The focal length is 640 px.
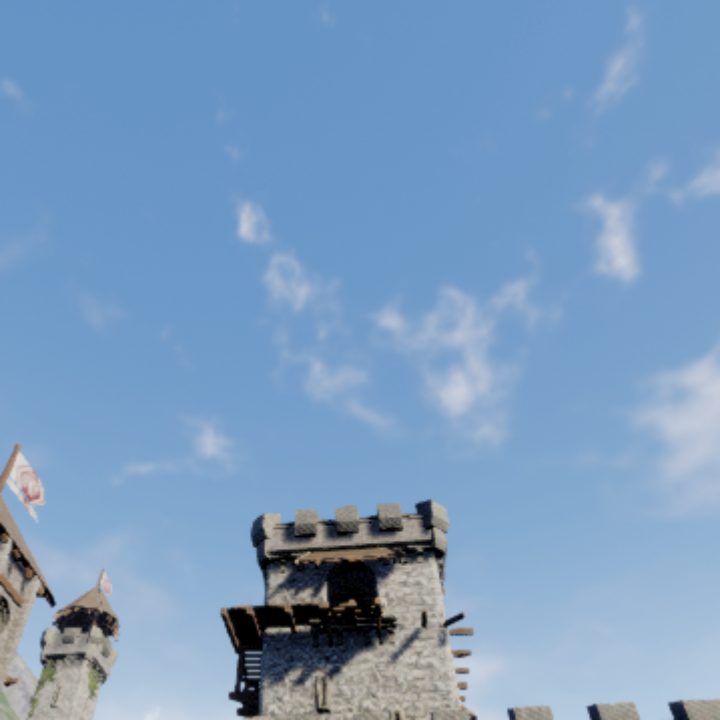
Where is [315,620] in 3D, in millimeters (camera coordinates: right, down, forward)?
(-2428, 14334, 32376)

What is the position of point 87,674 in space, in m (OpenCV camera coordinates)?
(-29.75, 34.75, 62.17)

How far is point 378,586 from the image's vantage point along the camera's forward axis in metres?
34.4

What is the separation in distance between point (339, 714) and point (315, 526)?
1127 centimetres

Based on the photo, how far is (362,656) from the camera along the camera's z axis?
3112 cm

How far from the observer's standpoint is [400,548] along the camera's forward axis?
36.2 meters

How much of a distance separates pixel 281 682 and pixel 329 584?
23.1 feet

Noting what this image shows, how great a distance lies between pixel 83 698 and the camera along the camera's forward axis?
2379 inches

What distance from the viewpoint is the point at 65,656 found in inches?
2469

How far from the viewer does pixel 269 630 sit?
3254 cm

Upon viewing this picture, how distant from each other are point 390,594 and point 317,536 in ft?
18.7

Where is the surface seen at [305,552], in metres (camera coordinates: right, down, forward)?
(-3.30, 11.81, 36.32)

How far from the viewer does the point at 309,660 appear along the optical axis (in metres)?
31.0

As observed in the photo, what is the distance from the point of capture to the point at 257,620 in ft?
106

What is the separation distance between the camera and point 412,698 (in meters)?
29.2
